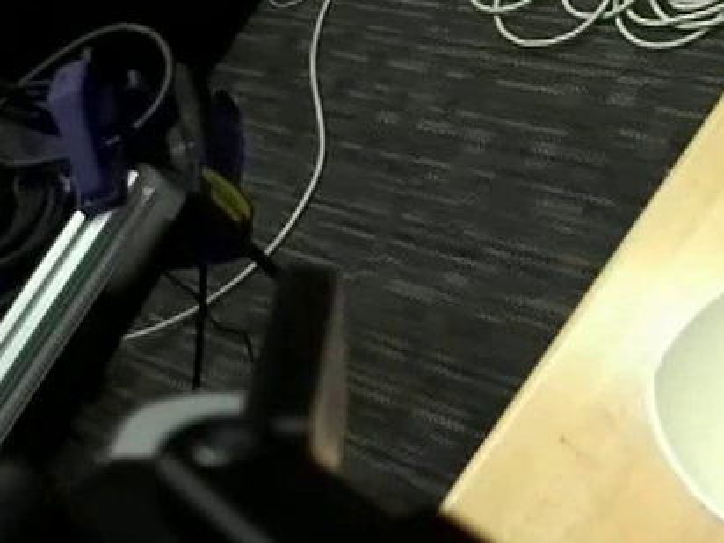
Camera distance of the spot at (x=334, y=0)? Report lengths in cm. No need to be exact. Roughly 223 cm
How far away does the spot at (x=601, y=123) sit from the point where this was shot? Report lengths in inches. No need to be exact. Roughly 72 in
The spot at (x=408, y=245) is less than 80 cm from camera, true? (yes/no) No
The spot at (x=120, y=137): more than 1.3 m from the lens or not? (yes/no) No
